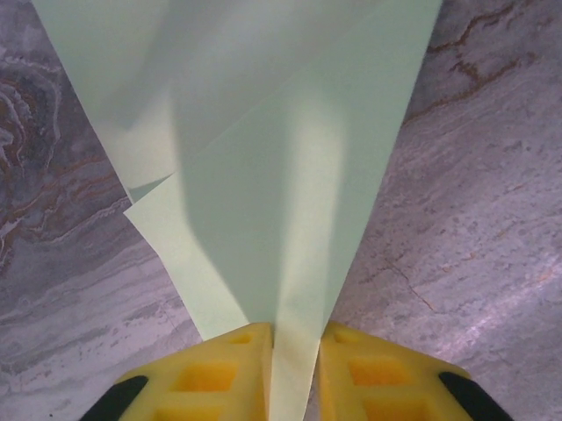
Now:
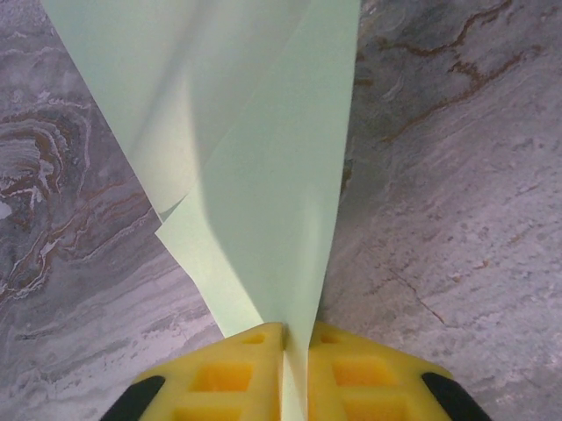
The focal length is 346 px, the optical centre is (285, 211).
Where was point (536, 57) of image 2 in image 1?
[530, 64]
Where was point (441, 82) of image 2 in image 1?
[442, 79]
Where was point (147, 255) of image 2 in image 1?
[130, 239]
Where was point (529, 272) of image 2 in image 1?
[509, 264]
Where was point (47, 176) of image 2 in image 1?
[6, 147]
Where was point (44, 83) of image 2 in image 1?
[0, 37]
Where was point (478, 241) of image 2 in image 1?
[467, 235]
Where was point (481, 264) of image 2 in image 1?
[469, 256]
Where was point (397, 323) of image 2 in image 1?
[389, 309]
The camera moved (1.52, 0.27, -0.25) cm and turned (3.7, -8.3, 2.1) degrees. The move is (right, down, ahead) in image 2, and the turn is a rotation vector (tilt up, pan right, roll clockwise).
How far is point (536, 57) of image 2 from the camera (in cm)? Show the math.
Same point in image 1: (530, 64)
Lens distortion: small
Corrected for the turn = (530, 64) rotated by (-3.7, 8.3, -2.1) degrees = (600, 63)
Parallax in x = 600 - 536 = 64 px
Pixels from centre = 600 - 285 = 315 px
Depth = (focal length * move right - pixels from centre * move ahead) / parallax = (346 * 1.52 - 315 * (-0.25)) / 64 = (525.92 - (-78.75)) / 64 = 604.67 / 64 = 9.4 cm
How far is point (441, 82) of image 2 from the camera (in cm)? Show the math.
Same point in image 1: (442, 79)
Lens distortion: small
Corrected for the turn = (442, 79) rotated by (-3.7, 8.3, -2.1) degrees = (497, 88)
Parallax in x = 497 - 441 = 56 px
Pixels from centre = 497 - 285 = 212 px
Depth = (focal length * move right - pixels from centre * move ahead) / parallax = (346 * 1.52 - 212 * (-0.25)) / 56 = (525.92 - (-53)) / 56 = 578.92 / 56 = 10.3 cm
